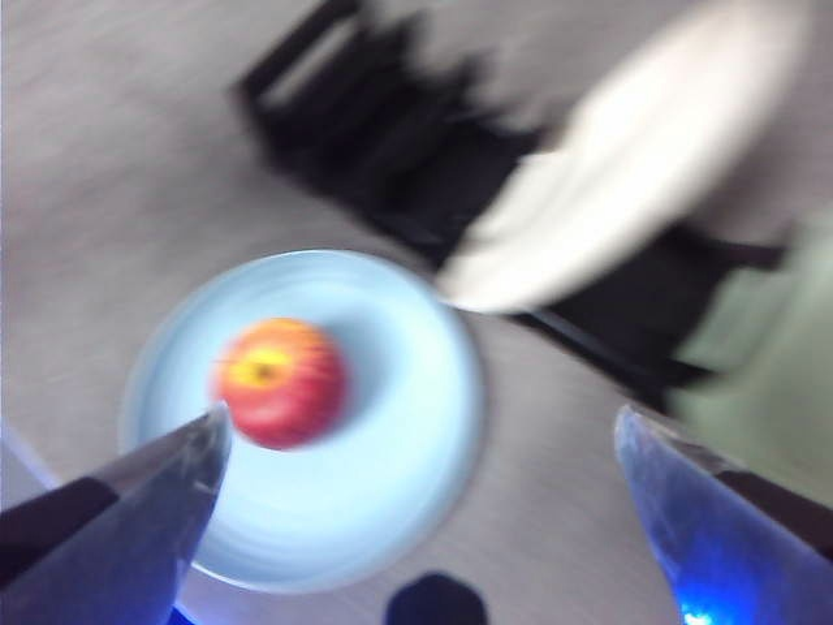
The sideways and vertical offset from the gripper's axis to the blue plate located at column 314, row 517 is 6.3 centimetres left and 15.8 centimetres down.
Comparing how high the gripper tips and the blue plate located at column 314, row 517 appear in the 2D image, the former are higher.
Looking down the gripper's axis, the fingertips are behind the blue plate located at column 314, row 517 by 15.4 centimetres.
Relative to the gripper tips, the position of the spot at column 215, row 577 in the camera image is lower.
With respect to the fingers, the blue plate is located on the left.
